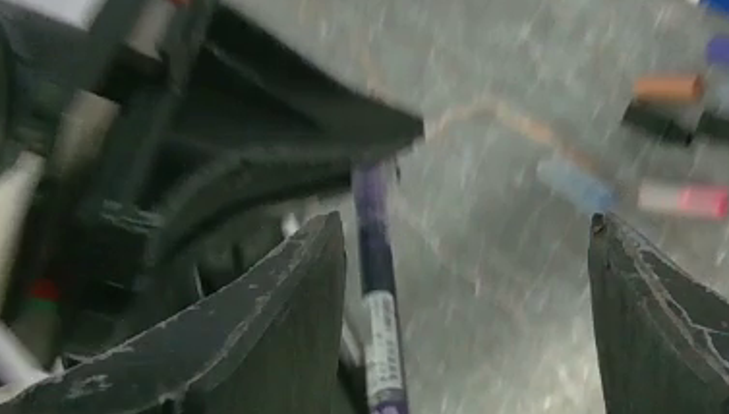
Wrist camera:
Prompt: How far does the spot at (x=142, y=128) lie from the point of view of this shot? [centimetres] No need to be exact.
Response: 21 cm

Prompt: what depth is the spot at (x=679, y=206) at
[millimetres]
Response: 368 mm

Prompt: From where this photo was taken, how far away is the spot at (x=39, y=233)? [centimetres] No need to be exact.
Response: 20 cm

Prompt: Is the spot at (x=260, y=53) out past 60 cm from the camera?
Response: no

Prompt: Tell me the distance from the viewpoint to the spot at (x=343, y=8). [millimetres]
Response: 528 mm

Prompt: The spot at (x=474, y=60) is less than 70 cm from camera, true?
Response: yes

